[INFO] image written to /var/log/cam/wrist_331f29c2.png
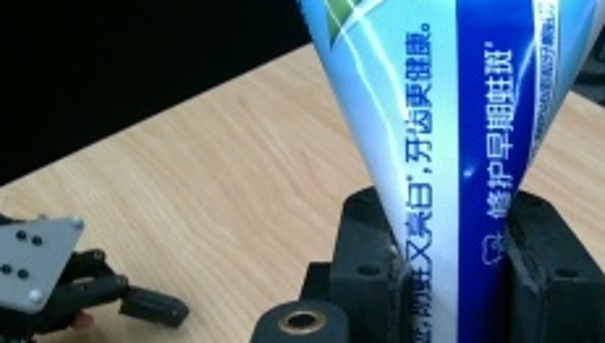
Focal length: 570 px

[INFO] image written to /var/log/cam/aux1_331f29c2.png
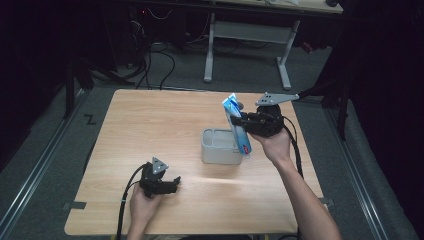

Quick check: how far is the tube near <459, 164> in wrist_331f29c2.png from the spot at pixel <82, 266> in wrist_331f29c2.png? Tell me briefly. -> Estimated: 33.5 centimeters.
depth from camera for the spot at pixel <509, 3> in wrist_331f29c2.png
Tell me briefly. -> Somewhere near 7.5 centimeters.
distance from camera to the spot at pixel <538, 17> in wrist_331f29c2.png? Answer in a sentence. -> It's roughly 7.5 centimeters from the lens.
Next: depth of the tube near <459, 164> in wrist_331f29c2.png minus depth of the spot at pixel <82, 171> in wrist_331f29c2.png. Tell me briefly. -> -46.7 centimeters.
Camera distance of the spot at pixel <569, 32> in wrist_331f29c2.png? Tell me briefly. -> Looks like 7.7 centimeters.
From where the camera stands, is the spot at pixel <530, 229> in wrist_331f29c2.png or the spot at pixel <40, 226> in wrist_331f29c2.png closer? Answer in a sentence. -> The spot at pixel <530, 229> in wrist_331f29c2.png sits closer.
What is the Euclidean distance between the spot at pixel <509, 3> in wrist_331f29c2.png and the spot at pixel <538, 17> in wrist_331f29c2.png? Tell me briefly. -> Just about 0.4 centimeters.
